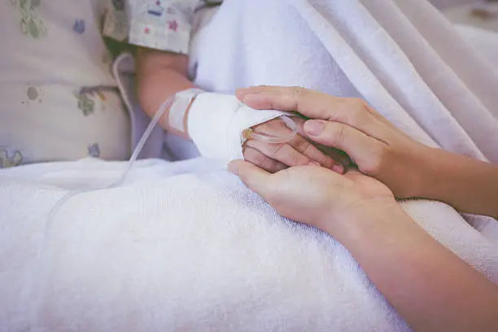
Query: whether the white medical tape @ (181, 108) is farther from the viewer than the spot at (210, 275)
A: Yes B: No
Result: A
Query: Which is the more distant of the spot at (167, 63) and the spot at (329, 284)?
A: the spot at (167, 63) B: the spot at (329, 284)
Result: A
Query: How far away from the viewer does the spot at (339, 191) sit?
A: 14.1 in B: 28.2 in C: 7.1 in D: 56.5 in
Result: A
